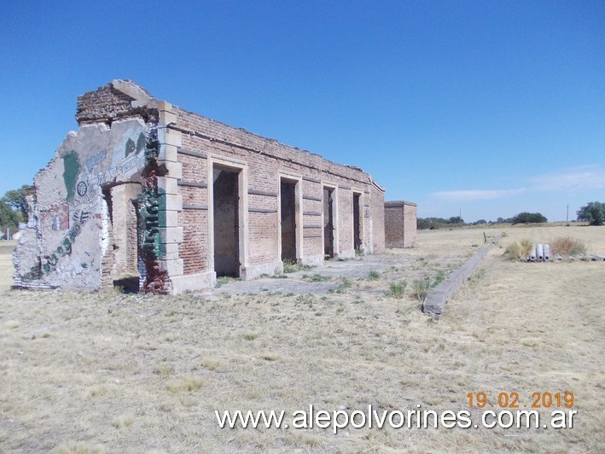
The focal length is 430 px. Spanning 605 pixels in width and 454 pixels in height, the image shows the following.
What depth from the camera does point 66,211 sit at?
10.8 metres

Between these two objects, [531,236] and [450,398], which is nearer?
[450,398]

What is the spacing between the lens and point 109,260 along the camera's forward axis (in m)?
10.6

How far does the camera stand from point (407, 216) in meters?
28.9

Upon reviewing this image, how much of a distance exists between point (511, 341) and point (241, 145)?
9.11 meters

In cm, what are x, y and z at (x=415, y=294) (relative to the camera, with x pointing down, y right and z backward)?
(134, 224, -856)

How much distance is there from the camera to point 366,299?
854cm

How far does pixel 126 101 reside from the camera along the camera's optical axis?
10285mm

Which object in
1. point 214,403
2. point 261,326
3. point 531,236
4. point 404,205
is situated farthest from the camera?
point 531,236

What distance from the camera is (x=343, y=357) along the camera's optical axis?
16.5ft

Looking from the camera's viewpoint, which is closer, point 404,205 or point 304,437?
point 304,437

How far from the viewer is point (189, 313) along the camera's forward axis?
299 inches

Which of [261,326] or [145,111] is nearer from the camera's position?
[261,326]

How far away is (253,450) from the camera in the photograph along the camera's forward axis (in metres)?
3.04

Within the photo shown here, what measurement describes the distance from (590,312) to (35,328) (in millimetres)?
9010

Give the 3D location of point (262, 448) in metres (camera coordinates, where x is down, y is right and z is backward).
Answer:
(1.56, -0.28, -3.06)

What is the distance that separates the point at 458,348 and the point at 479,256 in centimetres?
1313

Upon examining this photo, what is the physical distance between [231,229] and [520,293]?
859 cm

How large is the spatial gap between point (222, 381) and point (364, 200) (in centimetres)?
1928

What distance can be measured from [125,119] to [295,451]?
9.22 metres

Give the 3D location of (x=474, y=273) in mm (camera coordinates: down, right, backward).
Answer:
(1411, 5229, -13169)

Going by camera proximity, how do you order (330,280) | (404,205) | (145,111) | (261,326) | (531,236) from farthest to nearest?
1. (531,236)
2. (404,205)
3. (330,280)
4. (145,111)
5. (261,326)

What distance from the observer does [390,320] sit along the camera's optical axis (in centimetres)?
674
